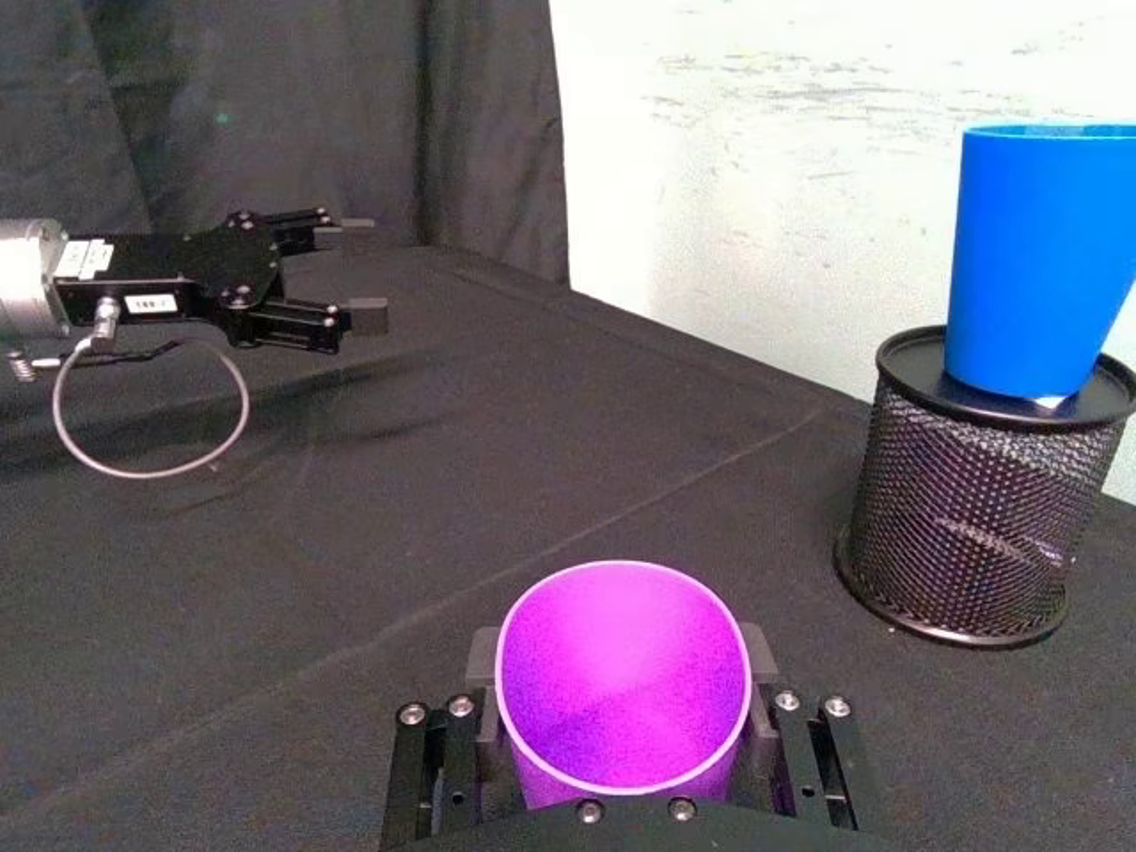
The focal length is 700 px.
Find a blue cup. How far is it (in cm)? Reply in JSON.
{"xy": [1039, 265], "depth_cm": 21.1}
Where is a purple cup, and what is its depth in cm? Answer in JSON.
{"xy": [616, 684], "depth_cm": 17.4}
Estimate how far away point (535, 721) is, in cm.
16.7
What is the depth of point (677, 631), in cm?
16.5
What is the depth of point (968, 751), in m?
0.22
